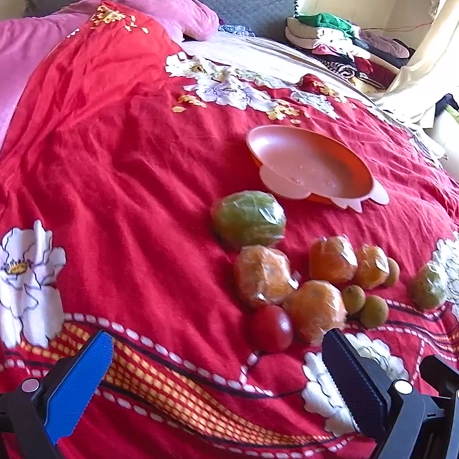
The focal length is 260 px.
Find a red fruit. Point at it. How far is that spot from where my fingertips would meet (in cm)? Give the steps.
Where the fingertips would meet: pixel (215, 329), depth ≈ 13.1 cm
Red fruit: pixel (270, 328), depth ≈ 15.0 cm
Ahead = object depth - fingertip depth = 15.0 - 13.1 = 1.9 cm
Right of the fingertips ≈ 3.3 cm
Down from the fingertips ≈ 0.5 cm
Total distance = √(ahead² + right² + down²) = √(1.9² + 3.3² + 0.5²) = 3.8 cm
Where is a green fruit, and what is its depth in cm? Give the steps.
Location: (244, 218)
Edge pixels: (212, 220), (285, 217)
Size in pixels = √((285 - 212)² + (220 - 217)²) = 73 px
Actual size ≈ 5.3 cm
Distance = focal length × actual size / size in pixels = 260 × 5.3 / 73 = 18.9 cm
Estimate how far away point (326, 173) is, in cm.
26.9
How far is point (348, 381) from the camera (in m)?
0.08
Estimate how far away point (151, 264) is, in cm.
16.0
